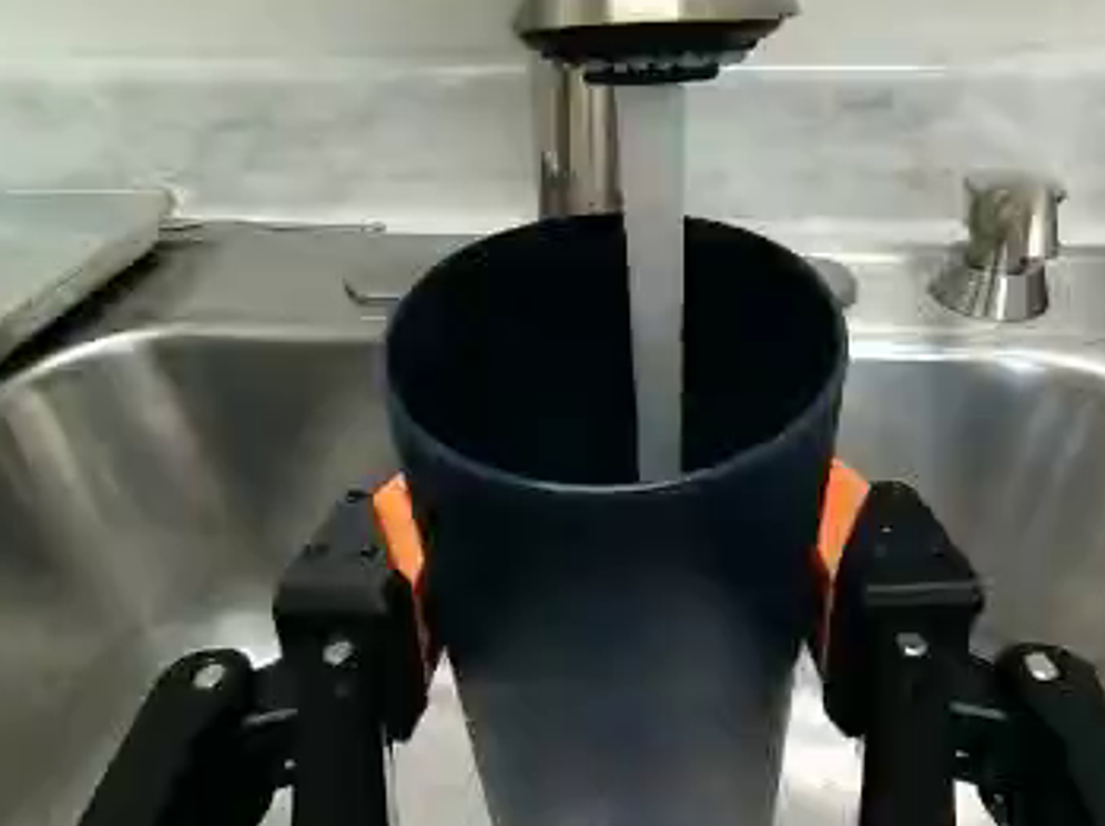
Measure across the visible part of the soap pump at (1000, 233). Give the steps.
Physical size ~ 6.7 cm
Edges: (983, 317), (1013, 171)
Apparent size = sqrt((1013 - 983)**2 + (317 - 171)**2) = 149 px
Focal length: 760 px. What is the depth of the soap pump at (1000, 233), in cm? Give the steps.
Distance from the camera = focal length * physical size / apparent size = 760 * 6.7 / 149 = 34.2 cm
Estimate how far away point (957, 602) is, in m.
0.121
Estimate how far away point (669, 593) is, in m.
0.100
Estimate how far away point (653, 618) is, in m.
0.102
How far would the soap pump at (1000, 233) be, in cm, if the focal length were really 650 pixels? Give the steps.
Distance from the camera = focal length * physical size / apparent size = 650 * 6.7 / 149 = 29.2 cm
